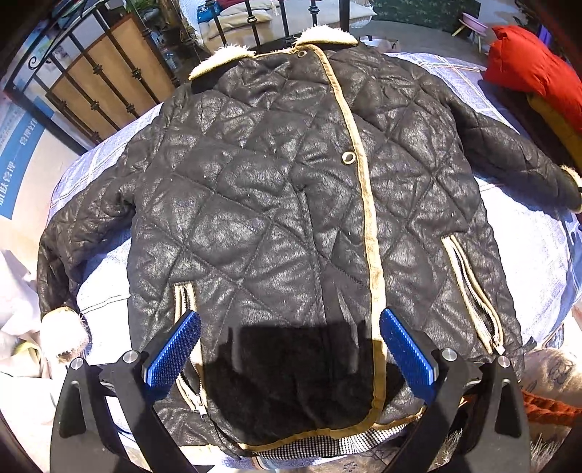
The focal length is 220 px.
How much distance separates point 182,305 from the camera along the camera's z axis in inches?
7.70

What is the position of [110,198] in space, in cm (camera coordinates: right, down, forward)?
(-25.7, -6.5, 23.9)

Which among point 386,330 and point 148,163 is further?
point 148,163

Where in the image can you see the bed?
(527, 254)

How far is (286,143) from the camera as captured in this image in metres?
0.213

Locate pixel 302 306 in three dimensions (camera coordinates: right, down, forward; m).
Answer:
(0.010, 0.055, 0.191)

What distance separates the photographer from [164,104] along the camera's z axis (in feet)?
0.917

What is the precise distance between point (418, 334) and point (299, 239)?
142mm

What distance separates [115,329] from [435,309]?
0.423 metres

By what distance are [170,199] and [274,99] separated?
0.174 meters

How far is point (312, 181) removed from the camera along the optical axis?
0.201 meters

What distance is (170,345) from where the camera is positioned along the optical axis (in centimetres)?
7.5

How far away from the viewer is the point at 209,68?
0.252 meters

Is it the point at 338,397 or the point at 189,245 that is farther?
the point at 189,245

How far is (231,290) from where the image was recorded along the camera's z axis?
0.203 meters

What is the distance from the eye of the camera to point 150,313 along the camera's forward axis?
0.192 m

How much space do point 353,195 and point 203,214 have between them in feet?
0.484
